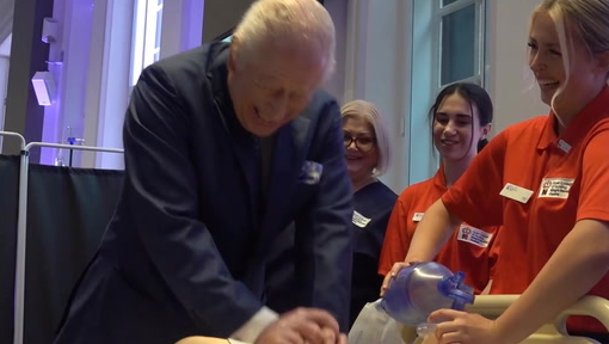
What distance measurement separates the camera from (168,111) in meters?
1.53

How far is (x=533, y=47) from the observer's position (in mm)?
1671

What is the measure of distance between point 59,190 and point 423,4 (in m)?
1.86

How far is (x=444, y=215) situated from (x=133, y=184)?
0.73 m

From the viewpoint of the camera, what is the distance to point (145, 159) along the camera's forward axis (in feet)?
4.89

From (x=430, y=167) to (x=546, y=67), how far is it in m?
2.14

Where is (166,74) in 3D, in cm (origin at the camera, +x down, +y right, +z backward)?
(-18, -26, -157)

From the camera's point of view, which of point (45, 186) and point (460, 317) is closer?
point (460, 317)

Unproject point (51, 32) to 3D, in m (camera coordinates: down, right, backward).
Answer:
(-1.40, -2.55, -8.42)

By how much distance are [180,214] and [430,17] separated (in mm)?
2694

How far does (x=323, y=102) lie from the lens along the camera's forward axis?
1.71 metres

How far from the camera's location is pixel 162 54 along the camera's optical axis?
602 cm

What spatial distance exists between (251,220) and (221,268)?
23 centimetres

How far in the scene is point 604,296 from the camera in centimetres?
145

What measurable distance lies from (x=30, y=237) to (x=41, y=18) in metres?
5.70

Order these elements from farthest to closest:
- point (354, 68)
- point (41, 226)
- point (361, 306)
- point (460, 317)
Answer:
point (354, 68), point (41, 226), point (361, 306), point (460, 317)

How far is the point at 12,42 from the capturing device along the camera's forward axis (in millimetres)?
9316

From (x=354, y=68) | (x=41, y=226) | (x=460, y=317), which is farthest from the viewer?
(x=354, y=68)

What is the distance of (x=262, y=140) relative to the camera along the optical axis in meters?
1.61

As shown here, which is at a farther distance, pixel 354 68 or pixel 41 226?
pixel 354 68

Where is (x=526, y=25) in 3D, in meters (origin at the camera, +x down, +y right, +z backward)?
(-0.51, 0.78, -2.90)

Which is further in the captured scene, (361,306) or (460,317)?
(361,306)

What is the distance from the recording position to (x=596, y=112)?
1.57 metres
